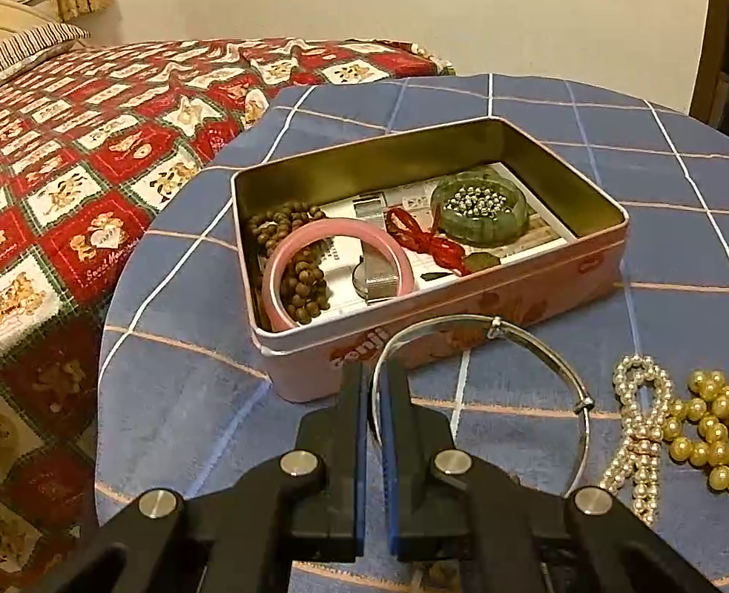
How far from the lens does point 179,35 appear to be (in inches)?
82.15

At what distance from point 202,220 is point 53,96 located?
2.791ft

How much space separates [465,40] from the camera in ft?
4.394

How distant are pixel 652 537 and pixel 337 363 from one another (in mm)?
155

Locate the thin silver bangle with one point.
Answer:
(542,367)

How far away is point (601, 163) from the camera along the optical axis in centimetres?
33.8

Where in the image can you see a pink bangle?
(282, 277)

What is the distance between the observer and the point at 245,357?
228 millimetres

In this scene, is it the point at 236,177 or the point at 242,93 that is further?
the point at 242,93

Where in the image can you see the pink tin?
(438, 329)

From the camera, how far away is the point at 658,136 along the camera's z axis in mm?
360

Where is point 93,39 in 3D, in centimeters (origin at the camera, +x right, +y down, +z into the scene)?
(-137.5, -124.9, 172.2)

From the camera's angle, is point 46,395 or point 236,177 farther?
point 46,395

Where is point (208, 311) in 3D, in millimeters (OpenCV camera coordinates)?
(-89, 9, 249)

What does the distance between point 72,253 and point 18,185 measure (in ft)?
0.636

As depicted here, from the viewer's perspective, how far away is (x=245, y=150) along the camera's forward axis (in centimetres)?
37.8

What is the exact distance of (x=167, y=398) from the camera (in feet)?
0.665

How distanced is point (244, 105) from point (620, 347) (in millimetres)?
459

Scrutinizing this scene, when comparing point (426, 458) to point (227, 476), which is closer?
point (426, 458)

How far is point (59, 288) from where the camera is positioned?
309 mm
